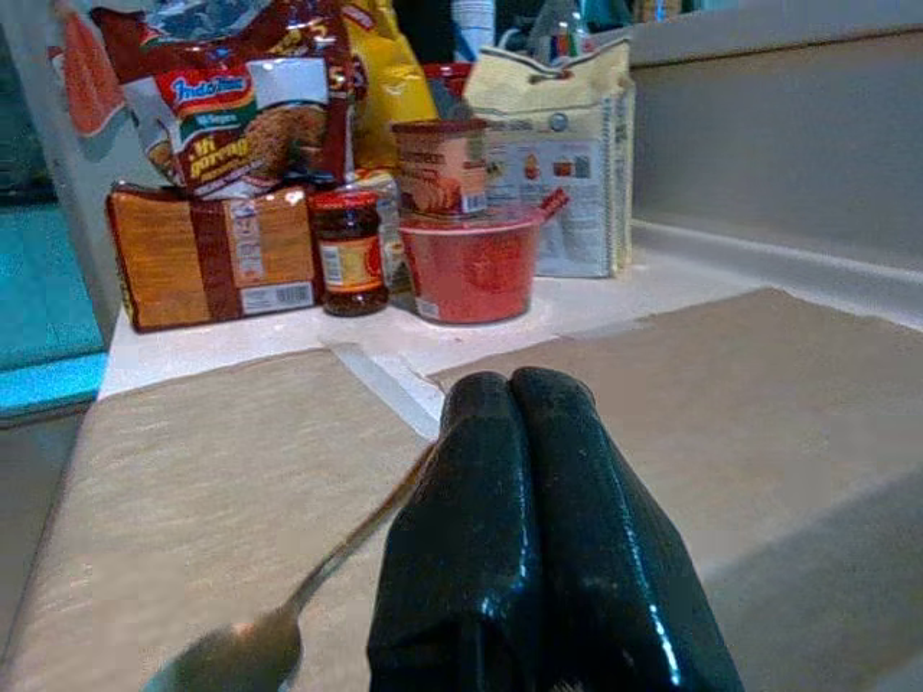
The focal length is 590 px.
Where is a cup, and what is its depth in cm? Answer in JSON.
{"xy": [469, 271], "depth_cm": 46.1}
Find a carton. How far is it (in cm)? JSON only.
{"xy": [209, 260], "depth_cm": 50.1}
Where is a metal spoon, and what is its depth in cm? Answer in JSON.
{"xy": [290, 607], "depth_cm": 21.4}
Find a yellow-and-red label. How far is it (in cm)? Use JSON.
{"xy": [348, 253], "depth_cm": 50.3}
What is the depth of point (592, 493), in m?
0.06
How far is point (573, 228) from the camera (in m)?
0.57
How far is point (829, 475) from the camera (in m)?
0.27
